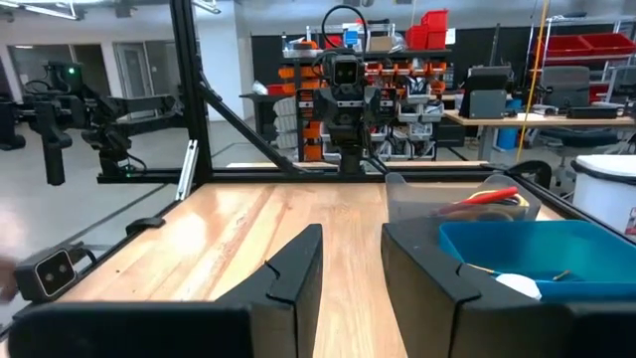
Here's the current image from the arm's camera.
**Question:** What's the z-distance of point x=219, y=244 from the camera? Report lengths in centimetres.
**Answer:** 50.0 cm.

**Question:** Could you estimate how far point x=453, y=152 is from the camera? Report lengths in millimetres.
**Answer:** 3803 mm.

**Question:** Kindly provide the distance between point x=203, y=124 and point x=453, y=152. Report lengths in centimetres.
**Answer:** 358.4 cm.

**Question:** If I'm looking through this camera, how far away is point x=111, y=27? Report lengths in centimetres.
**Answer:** 457.0 cm.

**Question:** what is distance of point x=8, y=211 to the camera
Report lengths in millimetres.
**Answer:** 2882 mm.

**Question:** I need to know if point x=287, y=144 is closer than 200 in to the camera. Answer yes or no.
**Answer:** Yes.

